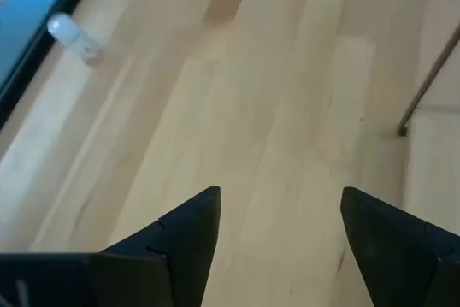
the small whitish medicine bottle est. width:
3 centimeters
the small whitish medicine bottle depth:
36 centimeters
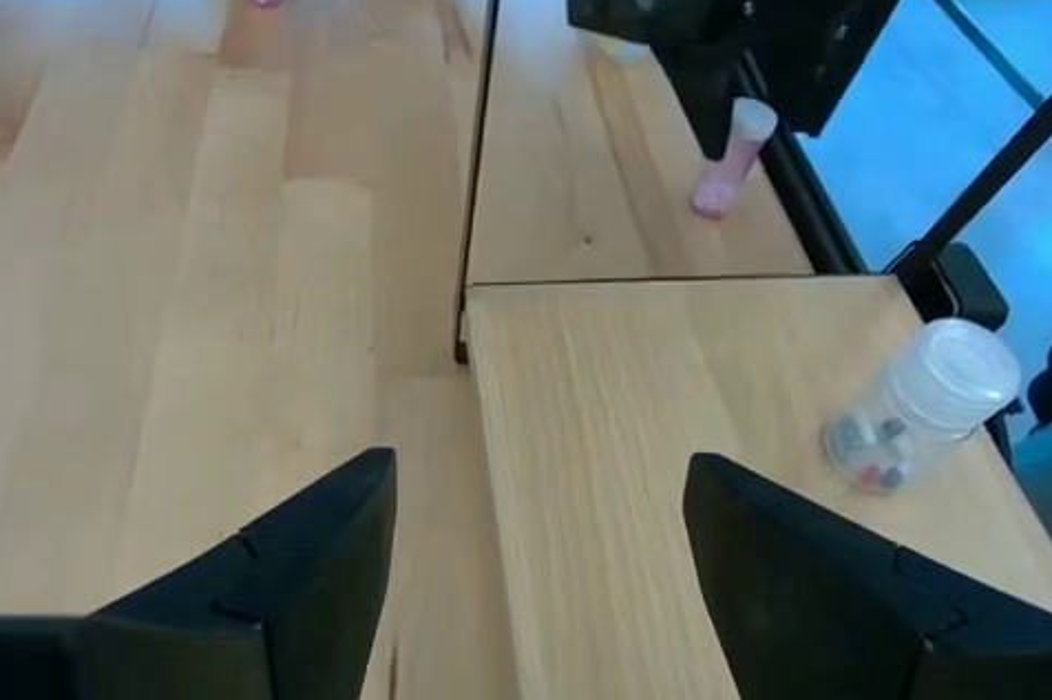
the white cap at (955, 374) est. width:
3 centimeters
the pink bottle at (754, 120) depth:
35 centimeters
